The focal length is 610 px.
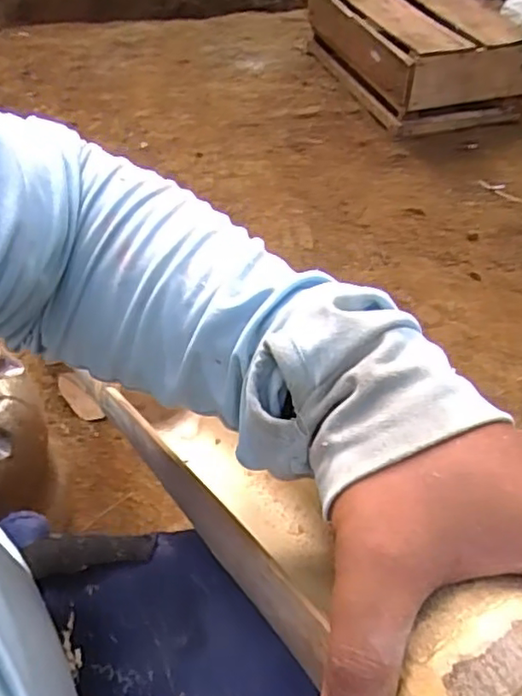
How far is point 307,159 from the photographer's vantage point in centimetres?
138.3

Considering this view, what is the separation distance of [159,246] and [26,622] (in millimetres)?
171

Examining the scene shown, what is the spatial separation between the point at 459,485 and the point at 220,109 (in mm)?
1542

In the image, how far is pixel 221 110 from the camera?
1567 millimetres

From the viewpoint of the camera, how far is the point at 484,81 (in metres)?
1.404

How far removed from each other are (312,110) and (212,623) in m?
1.445

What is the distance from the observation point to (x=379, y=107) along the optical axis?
1485 millimetres

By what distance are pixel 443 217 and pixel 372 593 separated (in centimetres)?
119.4

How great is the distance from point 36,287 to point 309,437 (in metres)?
0.137

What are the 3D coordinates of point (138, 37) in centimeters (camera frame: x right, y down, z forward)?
(-36.0, -91.6, 180.4)

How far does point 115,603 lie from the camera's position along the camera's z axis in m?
0.338

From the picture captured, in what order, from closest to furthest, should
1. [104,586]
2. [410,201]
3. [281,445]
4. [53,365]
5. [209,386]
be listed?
1. [281,445]
2. [209,386]
3. [104,586]
4. [53,365]
5. [410,201]

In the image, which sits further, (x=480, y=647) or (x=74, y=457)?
(x=74, y=457)

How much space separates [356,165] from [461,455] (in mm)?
1296

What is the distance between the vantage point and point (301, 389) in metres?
0.216

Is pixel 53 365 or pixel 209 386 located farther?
pixel 53 365

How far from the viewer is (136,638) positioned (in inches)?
12.48

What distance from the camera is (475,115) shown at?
1.459m

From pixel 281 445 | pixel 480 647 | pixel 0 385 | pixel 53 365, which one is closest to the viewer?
pixel 480 647

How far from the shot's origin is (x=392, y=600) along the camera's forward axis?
7.01 inches

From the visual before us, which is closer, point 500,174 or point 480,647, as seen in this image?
point 480,647

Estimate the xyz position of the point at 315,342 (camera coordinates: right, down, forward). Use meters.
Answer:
(0.019, -0.002, 0.215)

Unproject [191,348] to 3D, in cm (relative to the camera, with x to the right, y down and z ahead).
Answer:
(-2.9, 0.0, 25.4)
